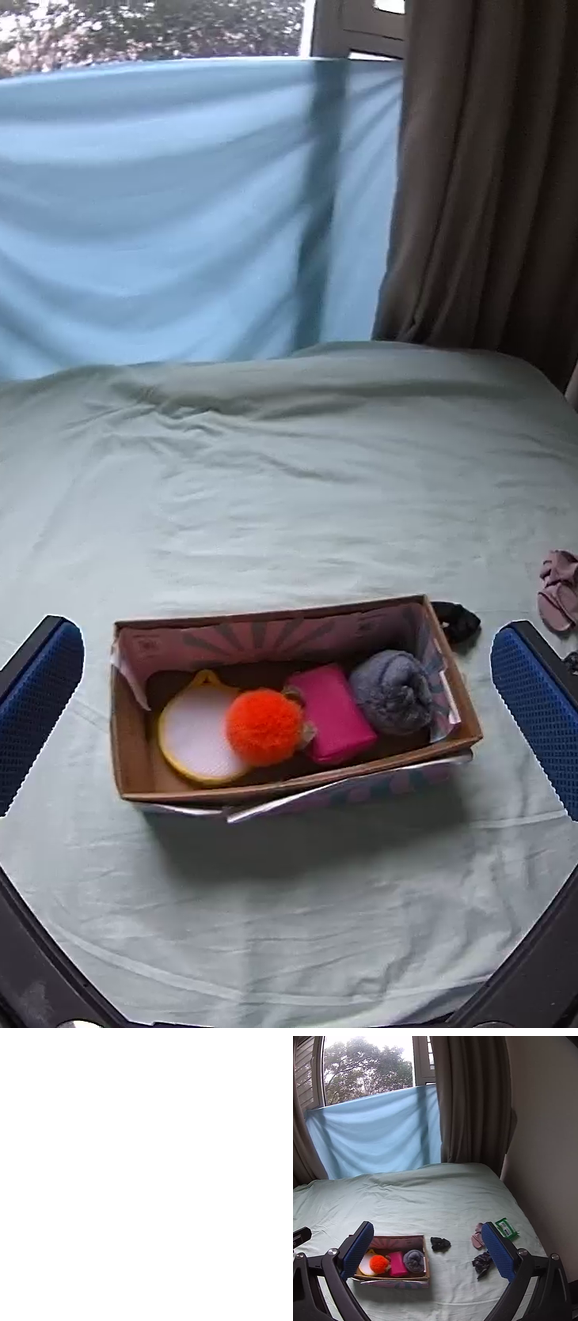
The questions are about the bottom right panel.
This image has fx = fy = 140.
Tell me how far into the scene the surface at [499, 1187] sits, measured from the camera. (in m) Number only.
0.784
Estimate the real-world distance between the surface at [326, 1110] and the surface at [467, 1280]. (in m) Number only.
1.496
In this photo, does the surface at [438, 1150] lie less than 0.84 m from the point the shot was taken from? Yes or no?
no
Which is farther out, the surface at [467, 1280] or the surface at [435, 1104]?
surface at [435, 1104]
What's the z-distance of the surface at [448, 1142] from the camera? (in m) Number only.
0.917
